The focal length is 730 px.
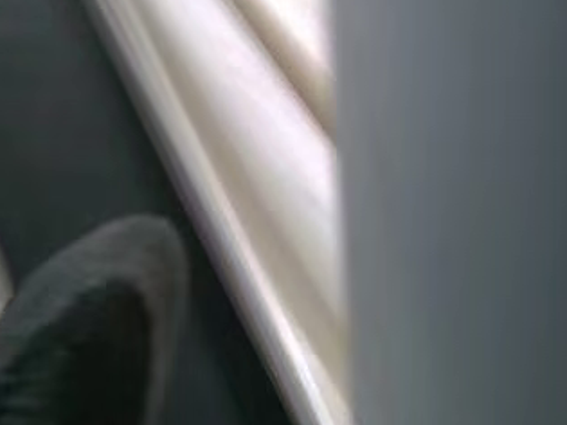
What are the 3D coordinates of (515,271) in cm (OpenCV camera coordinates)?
(2.5, 0.6, 7.6)

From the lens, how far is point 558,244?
0.071 meters

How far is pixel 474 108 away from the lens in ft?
0.241

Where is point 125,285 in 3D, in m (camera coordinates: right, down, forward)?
(-0.016, 0.007, 0.075)

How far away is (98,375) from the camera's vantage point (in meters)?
0.074

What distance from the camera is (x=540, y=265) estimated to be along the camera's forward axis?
74mm

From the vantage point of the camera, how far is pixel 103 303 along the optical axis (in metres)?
0.075

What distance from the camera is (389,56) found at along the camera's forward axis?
3.23 inches

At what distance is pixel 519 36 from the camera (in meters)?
0.067

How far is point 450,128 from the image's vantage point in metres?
0.077

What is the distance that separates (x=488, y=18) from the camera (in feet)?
0.227

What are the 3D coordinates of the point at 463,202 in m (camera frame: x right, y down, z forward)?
(0.020, -0.001, 0.078)
